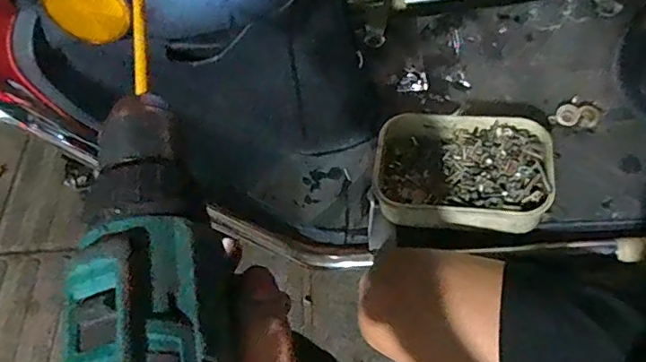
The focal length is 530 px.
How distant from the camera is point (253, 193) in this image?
550 millimetres

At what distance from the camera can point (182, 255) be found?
0.193m

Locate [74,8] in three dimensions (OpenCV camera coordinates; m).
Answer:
(-0.161, -0.112, 0.344)

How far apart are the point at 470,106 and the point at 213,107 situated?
34.0 centimetres

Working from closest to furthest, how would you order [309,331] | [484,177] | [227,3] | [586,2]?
1. [227,3]
2. [484,177]
3. [586,2]
4. [309,331]

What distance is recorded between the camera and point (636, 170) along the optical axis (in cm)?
57.4

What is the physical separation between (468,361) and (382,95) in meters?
0.383

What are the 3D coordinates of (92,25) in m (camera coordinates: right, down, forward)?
(-0.153, -0.104, 0.354)

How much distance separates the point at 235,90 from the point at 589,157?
1.317 feet

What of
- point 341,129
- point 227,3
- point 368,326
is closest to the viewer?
point 227,3

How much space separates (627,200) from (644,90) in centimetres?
13.9

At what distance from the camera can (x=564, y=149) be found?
613 mm

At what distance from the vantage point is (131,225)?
0.634 feet

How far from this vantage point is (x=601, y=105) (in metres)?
0.636

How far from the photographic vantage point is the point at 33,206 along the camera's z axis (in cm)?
99.4

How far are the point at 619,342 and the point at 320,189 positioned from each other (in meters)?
0.329

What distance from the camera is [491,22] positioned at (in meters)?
0.747

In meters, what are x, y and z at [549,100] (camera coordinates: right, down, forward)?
(0.279, -0.099, 0.655)

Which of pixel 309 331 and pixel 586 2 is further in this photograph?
pixel 309 331

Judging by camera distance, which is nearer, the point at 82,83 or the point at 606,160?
the point at 82,83

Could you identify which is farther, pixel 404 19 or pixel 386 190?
pixel 404 19

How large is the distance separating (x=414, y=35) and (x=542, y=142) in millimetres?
277

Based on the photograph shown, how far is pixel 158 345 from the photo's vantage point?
0.566 feet
